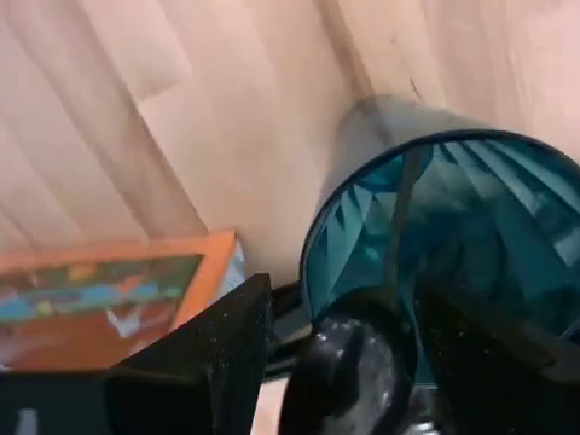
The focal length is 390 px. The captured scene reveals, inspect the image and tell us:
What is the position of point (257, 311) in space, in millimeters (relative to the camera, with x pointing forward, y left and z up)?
(87, 7, -21)

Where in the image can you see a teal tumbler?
[458, 230]

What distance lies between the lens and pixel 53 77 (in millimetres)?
263

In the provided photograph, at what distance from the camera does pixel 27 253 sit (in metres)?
0.318

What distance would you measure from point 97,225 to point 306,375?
26.4 centimetres

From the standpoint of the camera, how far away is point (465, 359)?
7.8cm

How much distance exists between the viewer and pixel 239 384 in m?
0.075

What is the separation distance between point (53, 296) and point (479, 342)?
9.76 inches

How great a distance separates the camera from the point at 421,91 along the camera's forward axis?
0.246 metres

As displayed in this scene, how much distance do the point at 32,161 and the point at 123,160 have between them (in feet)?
0.223

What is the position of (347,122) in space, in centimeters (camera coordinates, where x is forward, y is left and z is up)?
(25.3, -3.8, 6.1)

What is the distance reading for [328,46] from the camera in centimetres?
24.0

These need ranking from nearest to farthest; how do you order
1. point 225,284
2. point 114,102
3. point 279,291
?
point 225,284, point 114,102, point 279,291

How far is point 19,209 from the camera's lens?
1.002 ft

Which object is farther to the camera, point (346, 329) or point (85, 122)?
point (85, 122)

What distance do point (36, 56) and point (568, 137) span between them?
1.148 ft

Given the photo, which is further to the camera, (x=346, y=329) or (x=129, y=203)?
(x=129, y=203)

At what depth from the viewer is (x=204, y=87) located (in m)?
0.257
